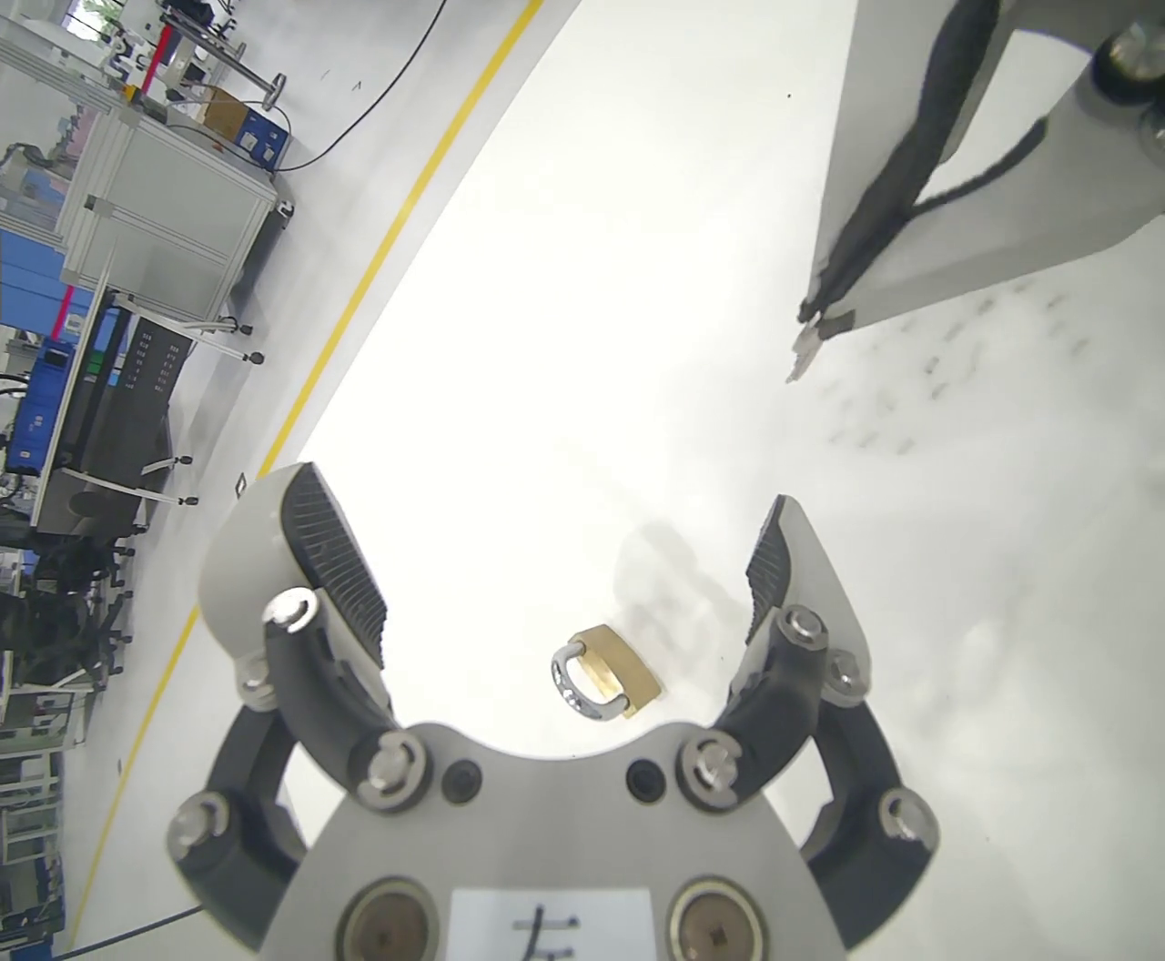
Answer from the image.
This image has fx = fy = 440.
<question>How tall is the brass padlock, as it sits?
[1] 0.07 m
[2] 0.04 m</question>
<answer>2</answer>
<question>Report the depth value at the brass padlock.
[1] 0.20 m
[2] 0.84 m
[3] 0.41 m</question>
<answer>1</answer>
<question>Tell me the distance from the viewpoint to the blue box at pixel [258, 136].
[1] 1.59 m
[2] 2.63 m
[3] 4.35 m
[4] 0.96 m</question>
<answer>2</answer>
